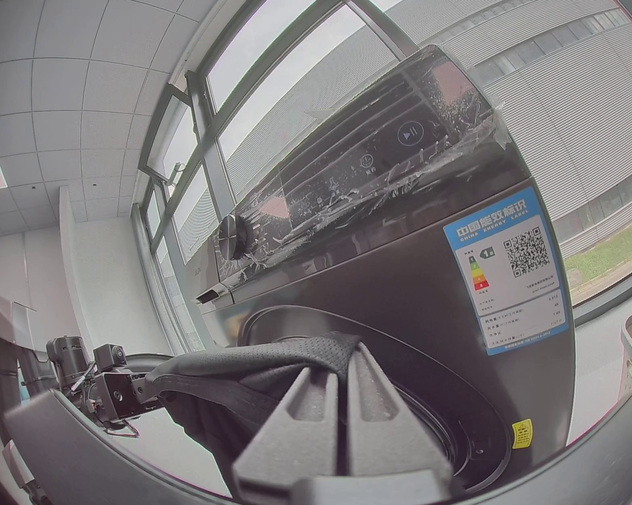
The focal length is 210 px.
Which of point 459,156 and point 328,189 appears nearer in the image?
point 459,156

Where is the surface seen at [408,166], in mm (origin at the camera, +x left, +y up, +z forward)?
(-59, 55, 120)

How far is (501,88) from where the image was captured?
46.1 cm

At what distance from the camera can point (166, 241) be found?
8.119 ft

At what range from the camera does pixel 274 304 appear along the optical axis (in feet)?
0.84

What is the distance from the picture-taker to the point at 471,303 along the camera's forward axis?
124 millimetres

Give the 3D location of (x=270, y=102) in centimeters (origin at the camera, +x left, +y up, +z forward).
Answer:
(31.5, 94.0, 113.1)

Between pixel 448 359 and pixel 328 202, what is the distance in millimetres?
165

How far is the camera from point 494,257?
108mm

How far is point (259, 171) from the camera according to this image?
4.263ft

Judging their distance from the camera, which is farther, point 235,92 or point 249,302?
point 235,92

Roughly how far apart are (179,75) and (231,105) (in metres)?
0.96

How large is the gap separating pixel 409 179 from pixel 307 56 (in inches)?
52.83

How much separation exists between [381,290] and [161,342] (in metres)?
4.00

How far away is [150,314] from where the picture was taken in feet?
9.62

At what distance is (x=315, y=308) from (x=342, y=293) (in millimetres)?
41

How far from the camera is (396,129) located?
12.1 cm

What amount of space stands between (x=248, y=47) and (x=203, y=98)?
673 millimetres

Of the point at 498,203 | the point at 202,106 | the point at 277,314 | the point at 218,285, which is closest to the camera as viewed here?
the point at 498,203

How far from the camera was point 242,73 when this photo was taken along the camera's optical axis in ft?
3.98

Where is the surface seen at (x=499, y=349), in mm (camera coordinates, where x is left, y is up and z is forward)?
(-134, -78, 116)

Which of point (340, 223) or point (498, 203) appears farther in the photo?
point (340, 223)

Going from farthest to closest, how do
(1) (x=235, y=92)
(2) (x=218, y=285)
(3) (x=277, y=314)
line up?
(1) (x=235, y=92) → (2) (x=218, y=285) → (3) (x=277, y=314)
